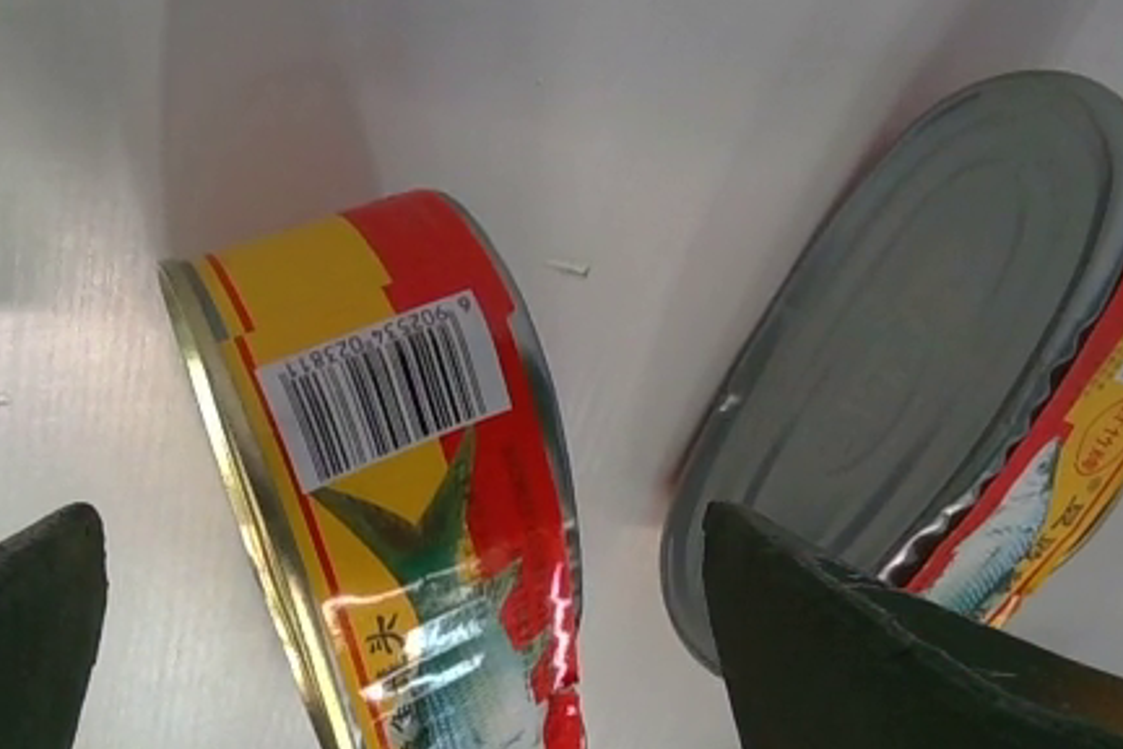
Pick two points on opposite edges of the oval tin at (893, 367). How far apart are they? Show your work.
Actual span ≈ 7.9 cm
Edge pixels: (783, 288), (1099, 514)
Span in the image = √((1099 - 783)² + (514 - 288)²) = 388 px
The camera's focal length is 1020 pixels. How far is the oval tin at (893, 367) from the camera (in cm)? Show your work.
Depth = focal length × actual span / span in the image = 1020 × 7.9 / 388 = 20.8 cm
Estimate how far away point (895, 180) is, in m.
0.218
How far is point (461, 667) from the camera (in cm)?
15.5
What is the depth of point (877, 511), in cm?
20.2
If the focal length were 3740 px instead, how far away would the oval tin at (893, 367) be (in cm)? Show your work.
Depth = focal length × actual span / span in the image = 3740 × 7.9 / 388 = 76.1 cm
